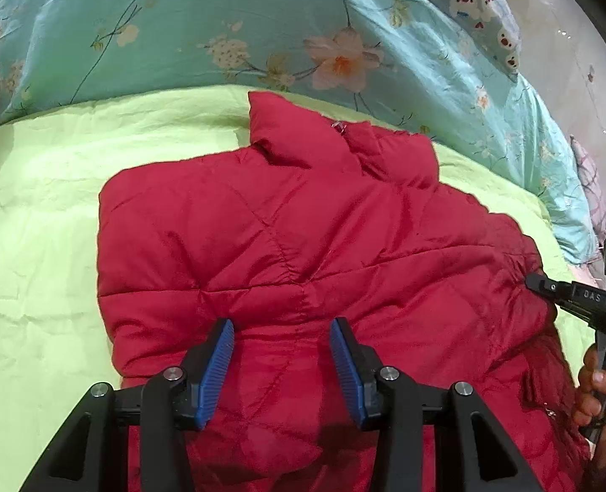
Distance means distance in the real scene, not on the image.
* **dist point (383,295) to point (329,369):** 4.8 cm
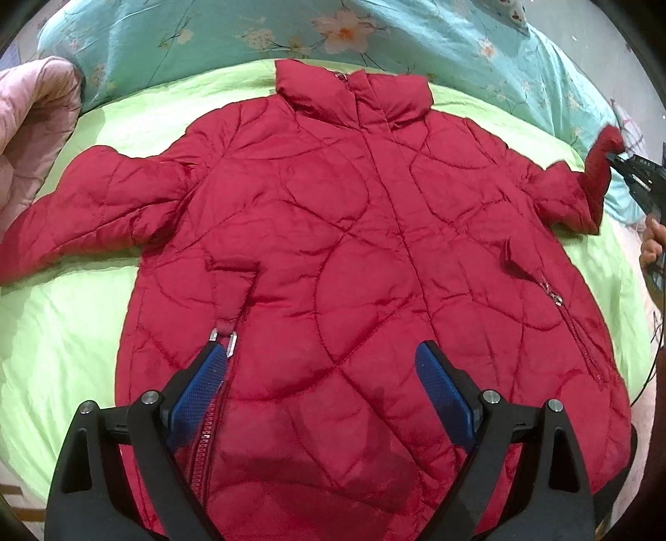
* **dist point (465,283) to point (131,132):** 48.9 cm
